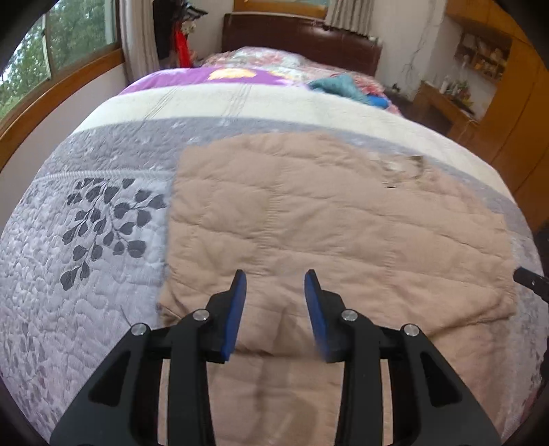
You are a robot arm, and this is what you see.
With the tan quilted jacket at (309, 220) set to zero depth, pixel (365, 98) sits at 78.3 centimetres.
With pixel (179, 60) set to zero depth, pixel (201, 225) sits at -111.4 centimetres.
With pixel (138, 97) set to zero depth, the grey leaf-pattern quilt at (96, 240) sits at -21.4 centimetres.
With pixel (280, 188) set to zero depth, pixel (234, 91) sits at 19.1 centimetres.
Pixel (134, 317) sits 14.5 centimetres from the camera.
